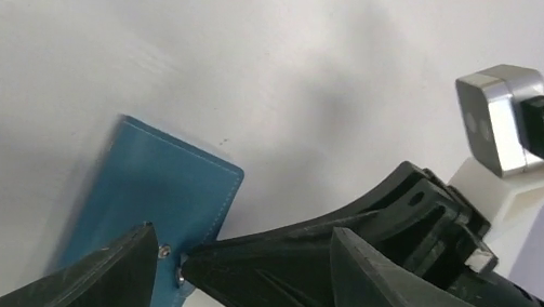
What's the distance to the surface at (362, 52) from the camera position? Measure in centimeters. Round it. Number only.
31
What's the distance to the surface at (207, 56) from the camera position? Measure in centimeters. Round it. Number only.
22
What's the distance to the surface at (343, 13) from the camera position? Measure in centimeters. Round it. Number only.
28
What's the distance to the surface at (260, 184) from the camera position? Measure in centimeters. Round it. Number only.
27
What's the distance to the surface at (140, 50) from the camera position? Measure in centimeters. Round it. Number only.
20
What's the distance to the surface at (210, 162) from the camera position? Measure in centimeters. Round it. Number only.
23
